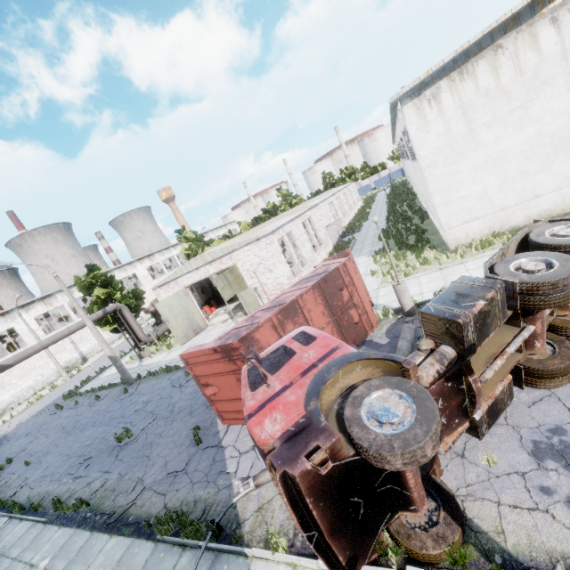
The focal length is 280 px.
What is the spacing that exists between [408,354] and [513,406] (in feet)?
9.65

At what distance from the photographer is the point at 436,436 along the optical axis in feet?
11.5

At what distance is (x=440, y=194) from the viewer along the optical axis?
46.3 ft

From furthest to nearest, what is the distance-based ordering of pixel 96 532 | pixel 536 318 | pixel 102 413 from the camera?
pixel 102 413, pixel 96 532, pixel 536 318

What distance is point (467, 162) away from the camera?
522 inches

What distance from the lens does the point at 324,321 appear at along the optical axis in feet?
33.0

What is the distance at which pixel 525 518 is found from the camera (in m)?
4.39

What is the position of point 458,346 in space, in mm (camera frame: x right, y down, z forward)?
(3025, 1065, 4977)

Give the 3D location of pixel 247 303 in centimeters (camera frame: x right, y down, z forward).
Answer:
(-272, 131, 2052)

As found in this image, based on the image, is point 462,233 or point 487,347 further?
point 462,233

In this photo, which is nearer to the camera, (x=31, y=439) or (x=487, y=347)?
(x=487, y=347)

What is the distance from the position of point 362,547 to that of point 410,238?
19861 mm

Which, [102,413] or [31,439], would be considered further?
[31,439]

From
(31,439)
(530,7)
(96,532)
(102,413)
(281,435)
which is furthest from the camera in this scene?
(31,439)

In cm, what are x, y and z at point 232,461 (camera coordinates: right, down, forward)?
(-156, 520, 838)

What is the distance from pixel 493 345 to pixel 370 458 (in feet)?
13.1

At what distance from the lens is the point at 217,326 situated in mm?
23406

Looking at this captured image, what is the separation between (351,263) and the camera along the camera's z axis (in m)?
11.0

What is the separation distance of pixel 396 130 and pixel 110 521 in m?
31.8

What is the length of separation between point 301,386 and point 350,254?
8782mm

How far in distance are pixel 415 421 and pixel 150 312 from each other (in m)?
39.0

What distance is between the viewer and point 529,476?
4.85 meters

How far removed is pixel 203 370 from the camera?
9.41 m
